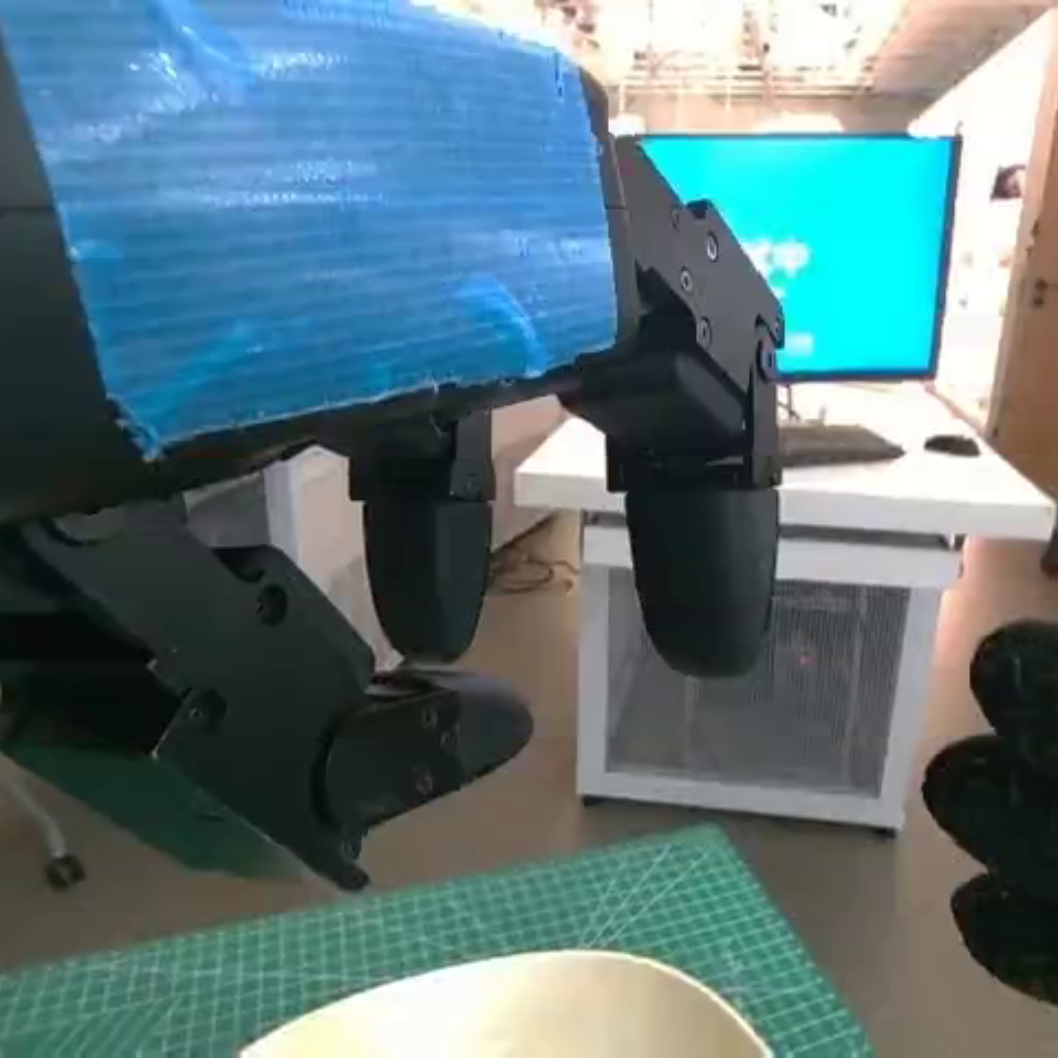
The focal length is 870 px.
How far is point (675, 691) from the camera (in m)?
1.571
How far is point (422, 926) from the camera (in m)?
0.450
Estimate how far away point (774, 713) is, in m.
1.567
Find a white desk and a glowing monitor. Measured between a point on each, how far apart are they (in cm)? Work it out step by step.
White desk: pixel (840, 497), depth: about 115.1 cm
Glowing monitor: pixel (840, 256), depth: about 121.7 cm
Gap in the image plane: about 34.3 cm
Depth gap = 121.7 - 115.1 = 6.6 cm
Total distance = sqrt(gap in the image plane^2 + depth gap^2) = sqrt(34.3^2 + 6.6^2) = 34.9 cm
